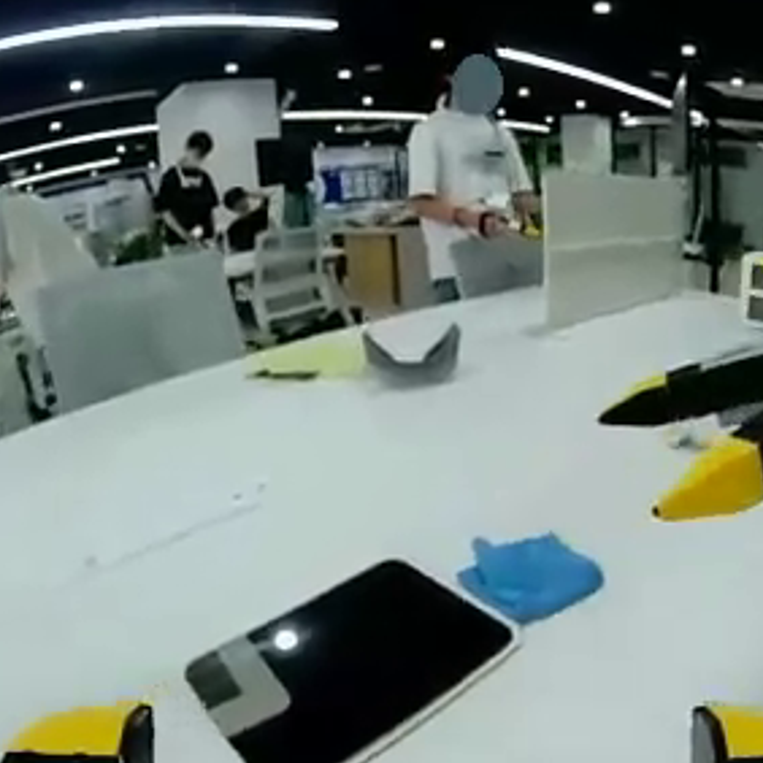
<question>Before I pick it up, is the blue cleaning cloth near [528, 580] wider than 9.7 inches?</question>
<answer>Nope</answer>
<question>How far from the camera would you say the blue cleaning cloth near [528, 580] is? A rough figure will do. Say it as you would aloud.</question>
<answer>Nineteen inches</answer>
